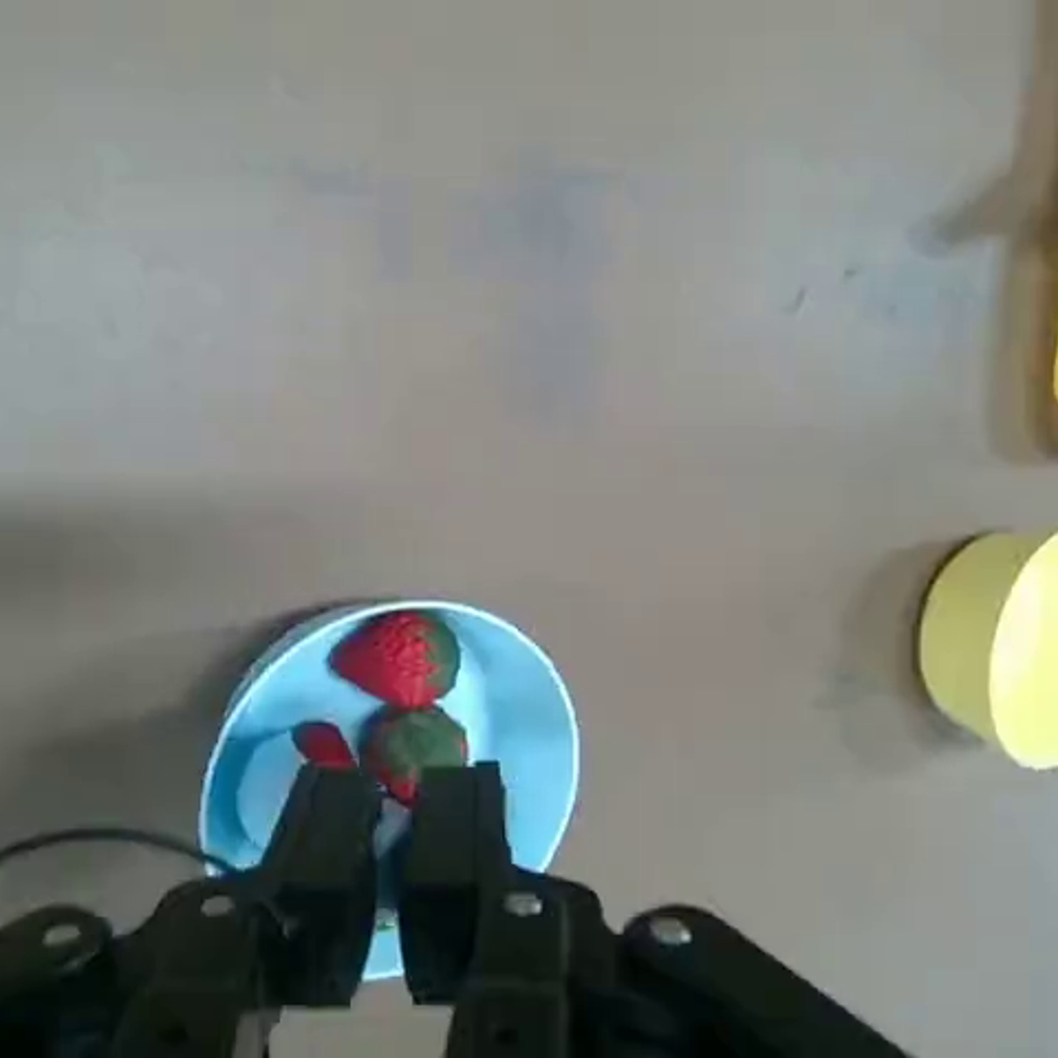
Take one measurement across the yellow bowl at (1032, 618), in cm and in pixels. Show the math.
Actual size ≈ 11.1 cm
Opposite edges: (1030, 536), (1030, 765)
Apparent size = 765 - 536 = 229 px
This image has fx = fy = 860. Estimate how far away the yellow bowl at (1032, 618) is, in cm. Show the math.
Depth = focal length · actual size / apparent size = 860 · 11.1 / 229 = 41.7 cm
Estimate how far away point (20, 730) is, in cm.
24.9
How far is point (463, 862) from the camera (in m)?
0.116
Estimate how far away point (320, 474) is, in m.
0.279
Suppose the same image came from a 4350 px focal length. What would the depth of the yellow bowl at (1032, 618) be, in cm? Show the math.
Depth = focal length · actual size / apparent size = 4350 · 11.1 / 229 = 210.9 cm
